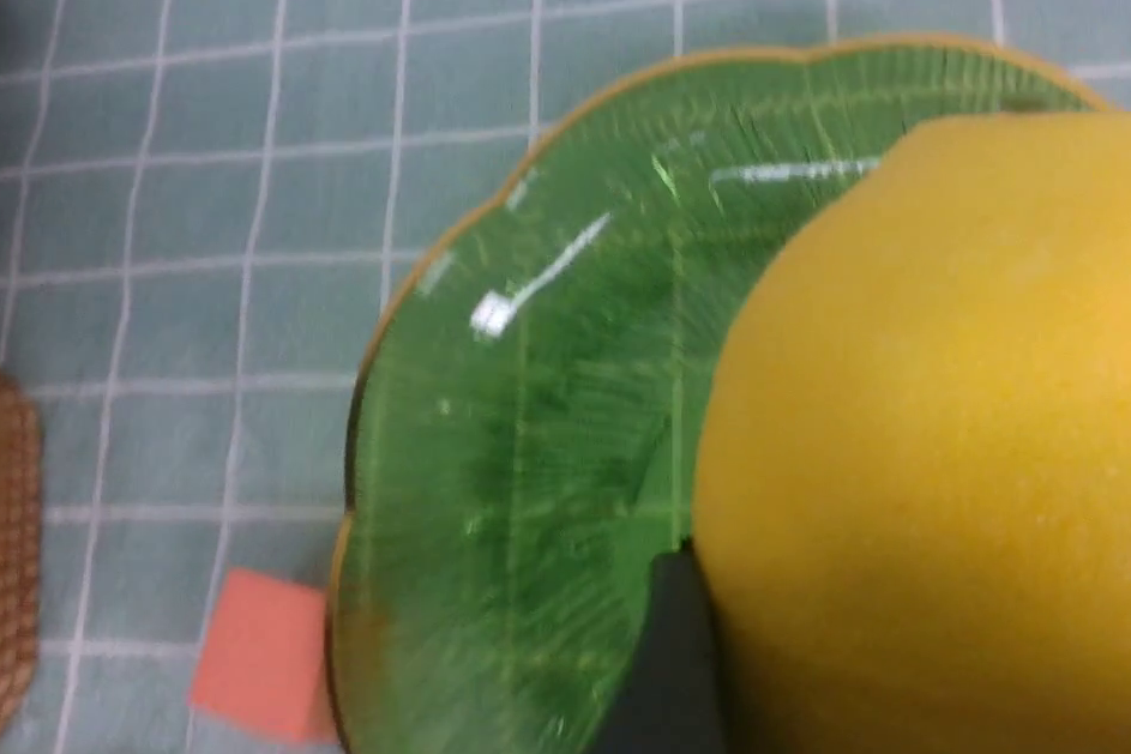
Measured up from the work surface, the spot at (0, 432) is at 0.021 metres.
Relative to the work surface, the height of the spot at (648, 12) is 0.000 metres.
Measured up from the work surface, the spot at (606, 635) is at 0.000 metres.
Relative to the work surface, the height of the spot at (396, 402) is 0.024 metres.
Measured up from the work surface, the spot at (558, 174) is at 0.033 metres.
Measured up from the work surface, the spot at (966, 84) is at 0.039 metres.
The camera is 0.306 metres above the work surface.
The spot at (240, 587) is 0.035 metres above the work surface.
